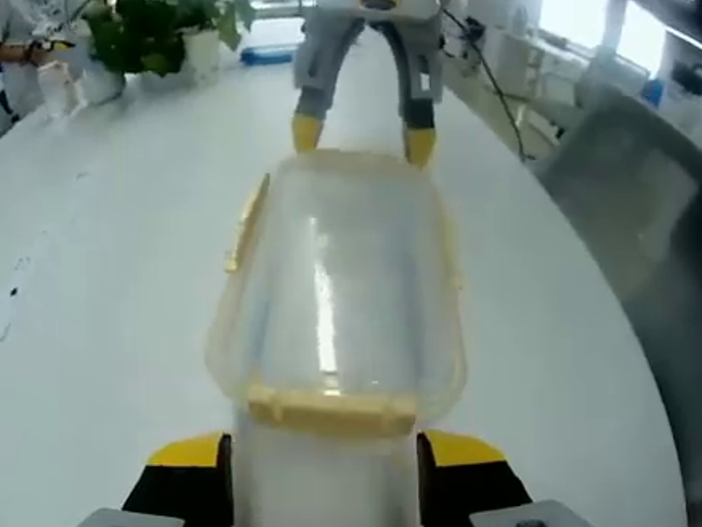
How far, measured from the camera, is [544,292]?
0.258 m

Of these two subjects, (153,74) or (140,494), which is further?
(153,74)

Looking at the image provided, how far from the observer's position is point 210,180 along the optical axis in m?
0.331

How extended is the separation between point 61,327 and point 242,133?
12.66 inches

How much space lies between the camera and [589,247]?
33.2 cm

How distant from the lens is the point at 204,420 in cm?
16.9

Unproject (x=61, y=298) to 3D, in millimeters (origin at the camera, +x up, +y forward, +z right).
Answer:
(-28, 211, -245)

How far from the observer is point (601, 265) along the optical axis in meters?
0.305

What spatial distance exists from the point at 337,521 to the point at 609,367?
0.236 meters

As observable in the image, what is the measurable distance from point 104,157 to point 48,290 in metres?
0.249

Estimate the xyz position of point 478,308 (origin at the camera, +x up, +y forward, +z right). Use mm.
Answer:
(-33, 242, 96)

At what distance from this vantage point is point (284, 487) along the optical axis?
14.9cm

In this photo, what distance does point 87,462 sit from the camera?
0.133m

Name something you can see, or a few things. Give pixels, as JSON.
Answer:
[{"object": "clear container lid", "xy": [327, 333]}]

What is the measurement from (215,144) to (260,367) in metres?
0.312

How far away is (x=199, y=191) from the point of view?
12.48 inches

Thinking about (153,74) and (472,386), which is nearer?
(472,386)

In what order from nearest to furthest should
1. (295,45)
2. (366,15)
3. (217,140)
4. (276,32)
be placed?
(366,15), (217,140), (295,45), (276,32)
